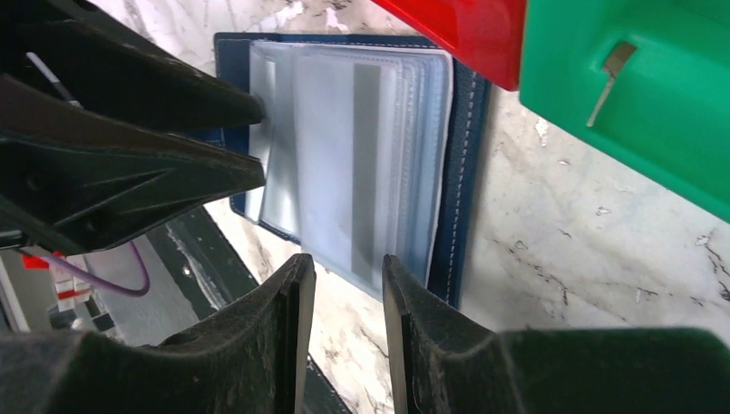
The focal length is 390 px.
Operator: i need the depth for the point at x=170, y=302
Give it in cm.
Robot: The depth is 40.5cm.
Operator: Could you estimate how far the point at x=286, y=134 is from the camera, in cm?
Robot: Close to 18.9cm.
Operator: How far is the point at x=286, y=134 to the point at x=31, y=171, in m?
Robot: I'd say 0.098m.
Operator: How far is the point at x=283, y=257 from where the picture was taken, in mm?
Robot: Depth: 233mm.
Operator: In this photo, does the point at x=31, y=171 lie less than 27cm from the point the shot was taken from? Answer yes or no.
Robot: Yes
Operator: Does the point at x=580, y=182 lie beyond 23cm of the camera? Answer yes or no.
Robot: No
